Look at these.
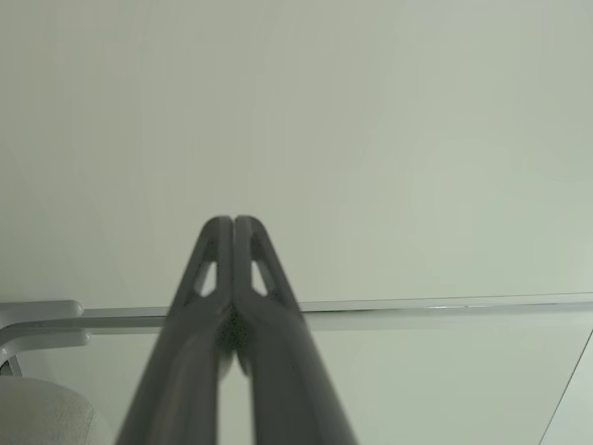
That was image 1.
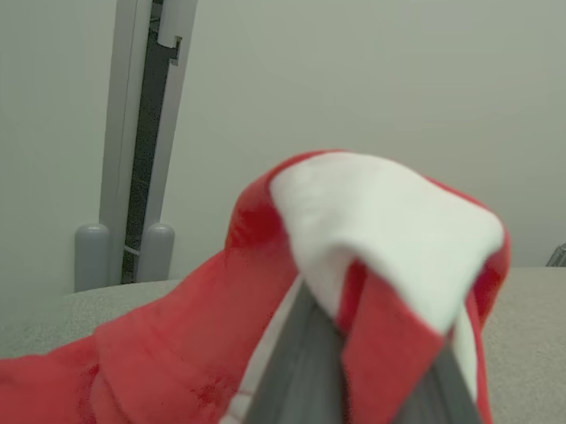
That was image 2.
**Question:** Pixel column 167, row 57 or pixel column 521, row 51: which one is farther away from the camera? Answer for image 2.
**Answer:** pixel column 521, row 51

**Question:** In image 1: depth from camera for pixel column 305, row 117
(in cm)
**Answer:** roughly 71.1 centimetres

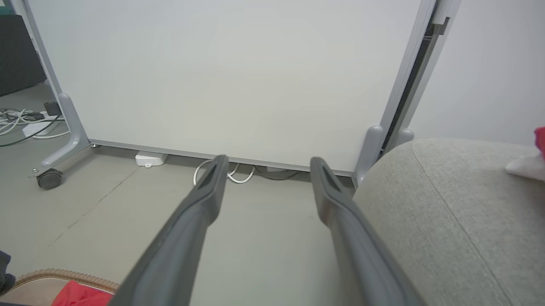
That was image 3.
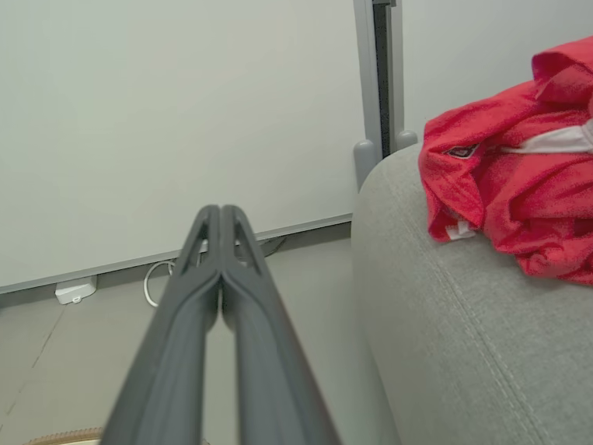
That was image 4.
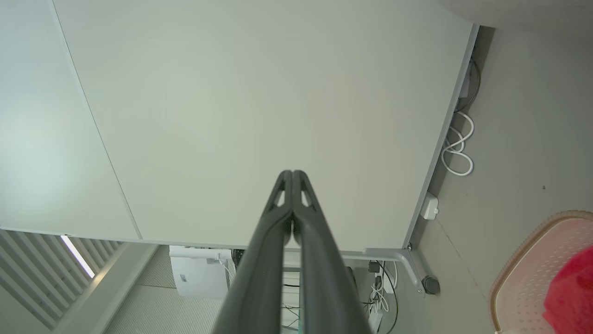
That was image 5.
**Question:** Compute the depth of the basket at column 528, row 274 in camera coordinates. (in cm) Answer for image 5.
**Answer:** roughly 37.1 centimetres

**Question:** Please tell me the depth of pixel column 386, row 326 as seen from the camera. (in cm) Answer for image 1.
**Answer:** roughly 96.5 centimetres

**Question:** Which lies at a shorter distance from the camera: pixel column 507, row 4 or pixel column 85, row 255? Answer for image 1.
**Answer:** pixel column 507, row 4

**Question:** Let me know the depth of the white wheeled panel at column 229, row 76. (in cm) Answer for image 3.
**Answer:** roughly 53.9 centimetres

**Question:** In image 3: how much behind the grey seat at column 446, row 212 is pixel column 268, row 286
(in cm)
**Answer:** roughly 24.6 centimetres

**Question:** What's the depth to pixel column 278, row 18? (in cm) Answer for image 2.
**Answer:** roughly 47.5 centimetres

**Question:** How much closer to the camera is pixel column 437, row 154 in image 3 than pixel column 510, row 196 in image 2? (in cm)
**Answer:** 52.7 centimetres

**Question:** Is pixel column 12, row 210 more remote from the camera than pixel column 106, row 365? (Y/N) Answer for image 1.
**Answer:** N

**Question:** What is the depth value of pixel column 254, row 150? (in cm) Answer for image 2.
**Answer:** roughly 56.8 centimetres

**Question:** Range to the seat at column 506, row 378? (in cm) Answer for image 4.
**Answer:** roughly 25.2 centimetres

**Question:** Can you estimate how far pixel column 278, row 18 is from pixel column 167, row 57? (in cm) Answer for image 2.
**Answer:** roughly 13.7 centimetres

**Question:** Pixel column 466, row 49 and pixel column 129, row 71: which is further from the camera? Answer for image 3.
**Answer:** pixel column 129, row 71

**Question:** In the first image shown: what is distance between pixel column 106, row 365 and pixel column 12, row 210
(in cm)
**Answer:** roughly 41.1 centimetres

